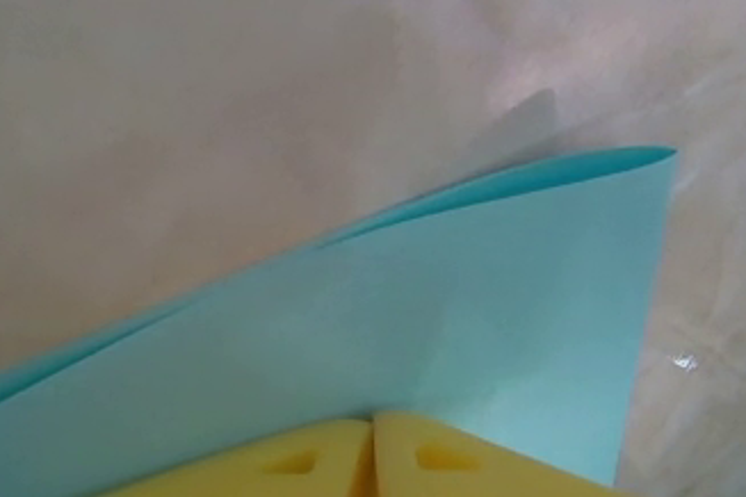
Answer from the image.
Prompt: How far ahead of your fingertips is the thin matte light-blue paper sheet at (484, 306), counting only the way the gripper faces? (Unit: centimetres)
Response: 0.6 centimetres

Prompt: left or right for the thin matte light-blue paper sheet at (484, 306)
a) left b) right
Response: b

